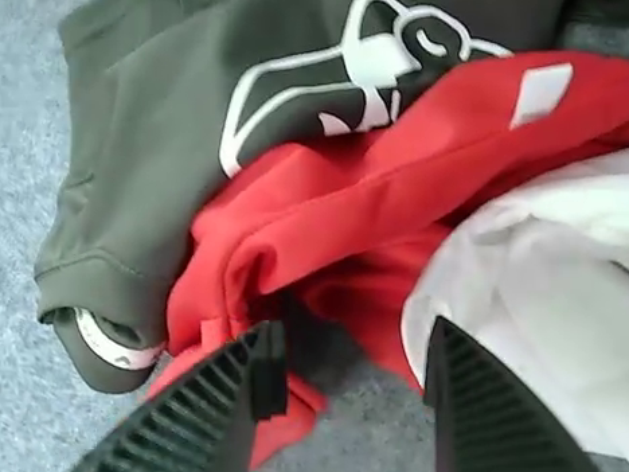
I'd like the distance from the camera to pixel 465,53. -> 8.4 inches
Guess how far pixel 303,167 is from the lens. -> 6.7 inches
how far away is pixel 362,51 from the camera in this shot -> 8.4 inches
